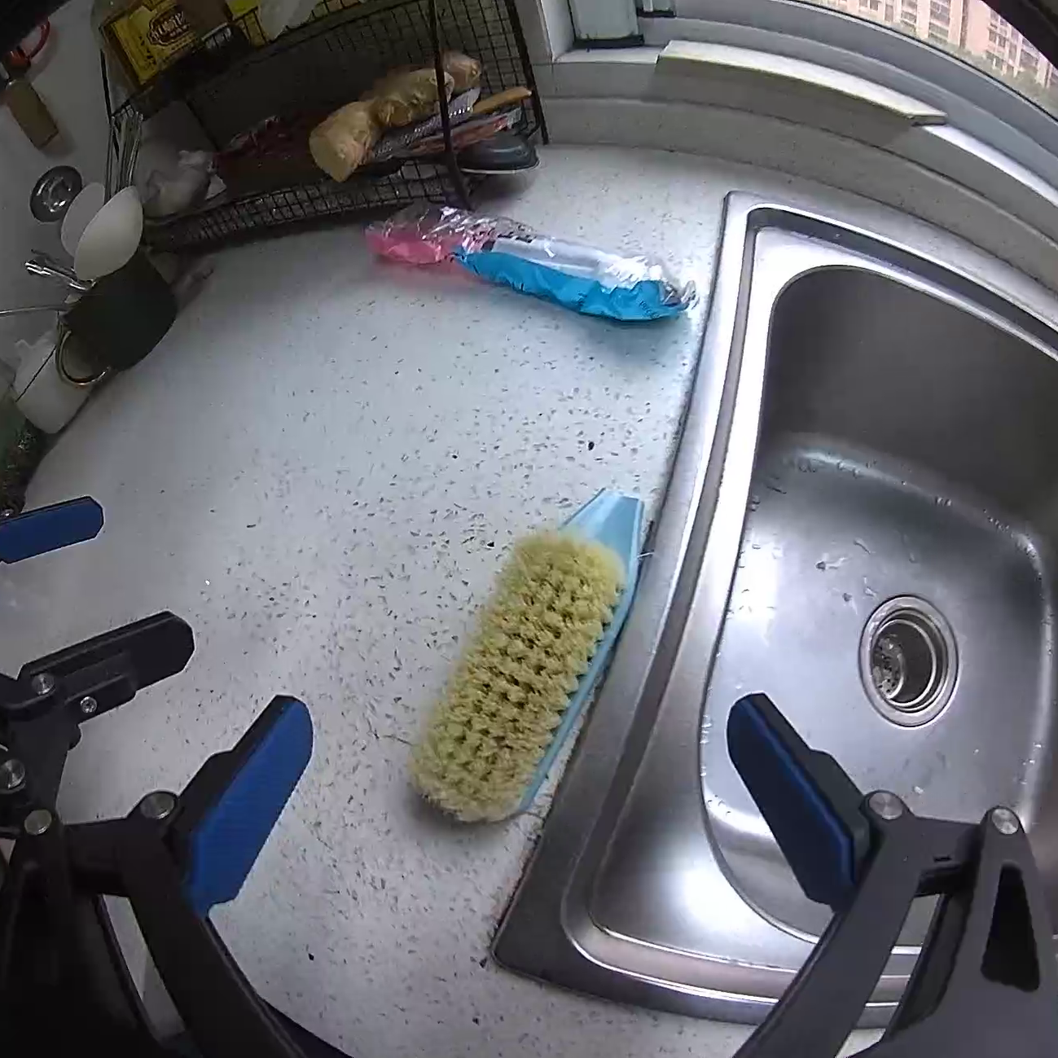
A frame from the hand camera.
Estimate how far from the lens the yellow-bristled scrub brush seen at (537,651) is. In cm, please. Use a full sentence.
From the lens, the yellow-bristled scrub brush seen at (537,651) is about 13.3 centimetres away.

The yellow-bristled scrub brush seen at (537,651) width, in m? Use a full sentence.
The yellow-bristled scrub brush seen at (537,651) is approximately 0.039 metres in width.

